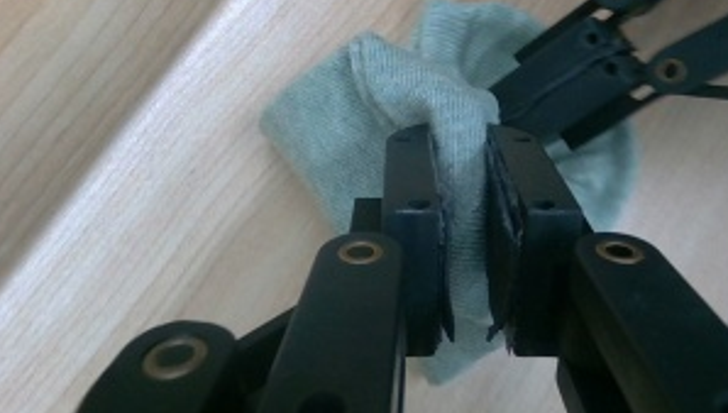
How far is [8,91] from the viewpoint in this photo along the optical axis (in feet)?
0.447

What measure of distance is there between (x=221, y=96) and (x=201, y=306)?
0.054m

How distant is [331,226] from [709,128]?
0.398ft

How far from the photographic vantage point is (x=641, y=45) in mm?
153

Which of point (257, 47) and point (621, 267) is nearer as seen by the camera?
point (621, 267)

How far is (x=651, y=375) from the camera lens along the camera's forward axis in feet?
0.168

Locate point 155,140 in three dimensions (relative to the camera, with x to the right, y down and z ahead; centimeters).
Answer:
(-5.2, -1.7, 13.9)

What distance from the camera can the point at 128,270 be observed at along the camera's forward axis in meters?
0.137

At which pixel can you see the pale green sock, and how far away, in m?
(440, 118), 0.093 m

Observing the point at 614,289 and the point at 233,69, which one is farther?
the point at 233,69

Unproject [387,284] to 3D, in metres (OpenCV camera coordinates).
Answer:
(0.003, 0.010, 0.069)

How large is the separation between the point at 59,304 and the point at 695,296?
0.443 feet

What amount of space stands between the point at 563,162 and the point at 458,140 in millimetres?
64

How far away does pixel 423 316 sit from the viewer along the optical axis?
83 millimetres

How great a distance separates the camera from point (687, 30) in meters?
0.155

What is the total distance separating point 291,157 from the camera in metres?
0.133

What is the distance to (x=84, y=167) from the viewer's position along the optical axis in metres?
0.137
